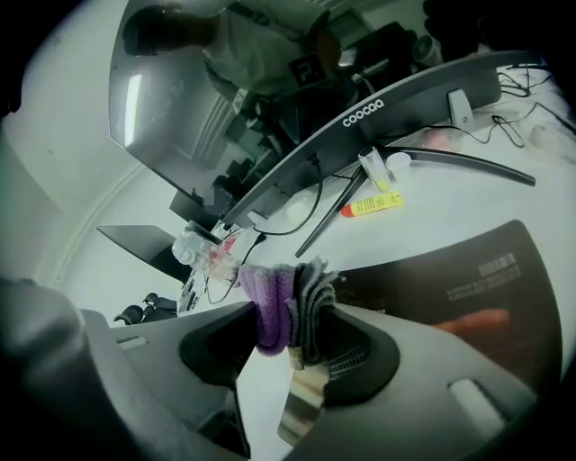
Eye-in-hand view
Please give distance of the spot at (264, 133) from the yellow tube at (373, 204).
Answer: about 16 centimetres
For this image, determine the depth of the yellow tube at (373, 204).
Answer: about 16 centimetres
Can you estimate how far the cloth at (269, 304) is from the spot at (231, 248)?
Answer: about 52 centimetres
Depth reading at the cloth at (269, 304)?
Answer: about 8 centimetres
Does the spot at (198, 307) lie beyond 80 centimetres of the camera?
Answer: no
